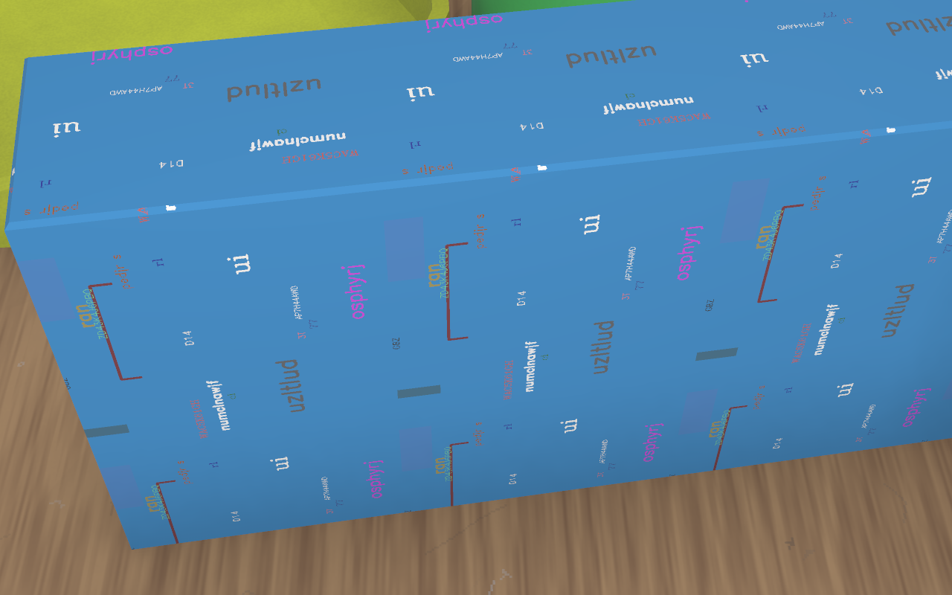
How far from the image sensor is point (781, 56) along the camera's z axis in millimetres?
205

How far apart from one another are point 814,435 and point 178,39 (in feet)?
0.67

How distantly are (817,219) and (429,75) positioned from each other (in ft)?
0.22

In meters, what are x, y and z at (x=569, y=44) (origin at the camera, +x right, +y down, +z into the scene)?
(0.015, -0.041, 0.207)

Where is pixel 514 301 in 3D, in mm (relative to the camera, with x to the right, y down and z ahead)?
(6, 1, 209)

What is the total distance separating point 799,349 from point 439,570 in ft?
0.27

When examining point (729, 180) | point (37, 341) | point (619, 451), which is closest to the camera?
point (729, 180)

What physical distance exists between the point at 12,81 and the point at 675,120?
8.40 inches

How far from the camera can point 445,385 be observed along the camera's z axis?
224mm

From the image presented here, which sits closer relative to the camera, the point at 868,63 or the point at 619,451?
the point at 868,63

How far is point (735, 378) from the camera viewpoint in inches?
9.32

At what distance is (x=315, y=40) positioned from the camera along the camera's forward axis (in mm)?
207

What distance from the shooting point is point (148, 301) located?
195 millimetres

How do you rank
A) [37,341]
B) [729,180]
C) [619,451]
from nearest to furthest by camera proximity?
[729,180] < [619,451] < [37,341]

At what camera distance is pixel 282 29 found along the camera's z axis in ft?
1.16

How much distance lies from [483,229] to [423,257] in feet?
0.04

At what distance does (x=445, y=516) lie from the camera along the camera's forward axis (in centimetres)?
25.4

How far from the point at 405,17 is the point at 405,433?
0.533 feet

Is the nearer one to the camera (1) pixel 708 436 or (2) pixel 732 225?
(2) pixel 732 225

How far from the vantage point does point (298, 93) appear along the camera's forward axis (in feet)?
0.65

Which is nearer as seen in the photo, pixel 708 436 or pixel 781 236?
pixel 781 236

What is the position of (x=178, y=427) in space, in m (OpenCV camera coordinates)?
(-0.052, 0.023, 0.221)

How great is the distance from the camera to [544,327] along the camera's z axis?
0.22 meters
